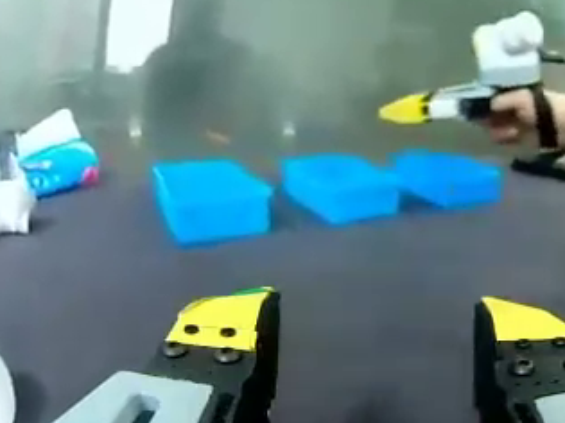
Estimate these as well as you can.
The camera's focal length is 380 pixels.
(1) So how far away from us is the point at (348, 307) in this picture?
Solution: 30.0 centimetres
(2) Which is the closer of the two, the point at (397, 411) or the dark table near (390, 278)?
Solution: the point at (397, 411)
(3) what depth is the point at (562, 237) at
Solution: 39.7 centimetres
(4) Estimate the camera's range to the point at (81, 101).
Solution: 56.8 centimetres
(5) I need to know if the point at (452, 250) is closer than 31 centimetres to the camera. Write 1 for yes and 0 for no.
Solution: 0
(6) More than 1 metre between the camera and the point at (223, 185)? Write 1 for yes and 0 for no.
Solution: 0
